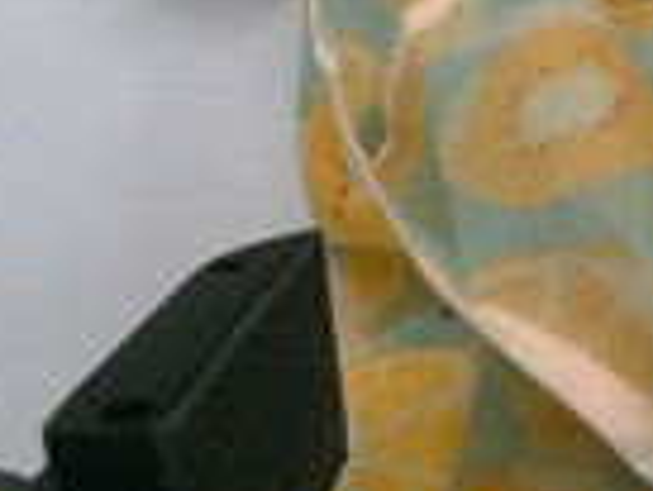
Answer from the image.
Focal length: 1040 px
1. does the surface at <250, 112> exceed 4 inches in distance from the camera
yes
2. When you look at this picture and think about how far things are from the camera, which would you say is nearer, the surface at <107, 274> or the surface at <459, 40>?
the surface at <459, 40>
3. Give me the depth of the surface at <30, 450>. Answer in inches. A rough figure will do. Say it as you would aloud.
nine inches
4. What is the distance between the surface at <30, 450> and the surface at <459, 40>, measured point to point? Answer in inches. A rough figure will do. Say it as you would aloud.
five inches
5. Please estimate how far the surface at <107, 274> lies from the surface at <259, 116>. Answer in inches. A rough figure will do. Say it as you would aloud.
two inches
6. Which is nearer to us in this shot, the surface at <359, 464> or the surface at <216, 2>?
the surface at <359, 464>
7. For this image, determine the depth of the surface at <259, 116>. Answer in inches. A rough figure will do. Say it as you would aloud.
ten inches
